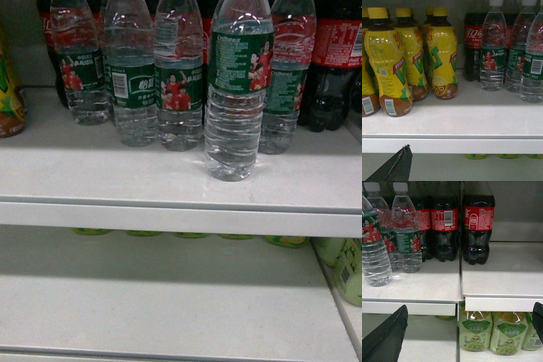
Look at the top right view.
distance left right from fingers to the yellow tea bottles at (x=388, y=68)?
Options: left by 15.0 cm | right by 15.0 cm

left by 15.0 cm

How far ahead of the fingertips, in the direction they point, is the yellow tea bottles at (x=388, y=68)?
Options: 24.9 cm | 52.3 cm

24.9 cm

